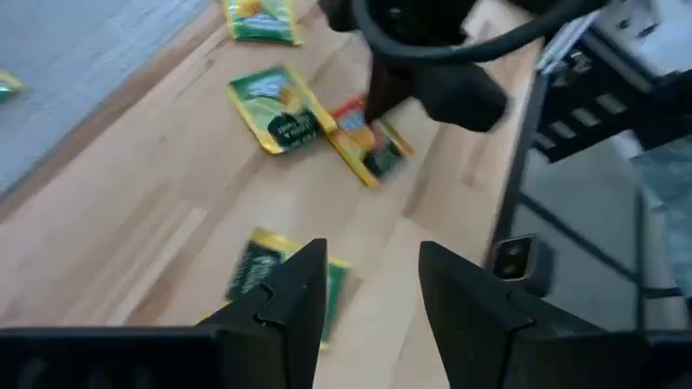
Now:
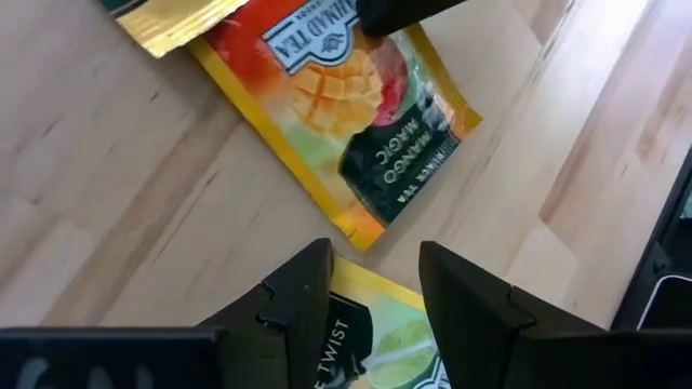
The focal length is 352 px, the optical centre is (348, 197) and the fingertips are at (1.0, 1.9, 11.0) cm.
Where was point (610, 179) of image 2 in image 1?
[448, 196]
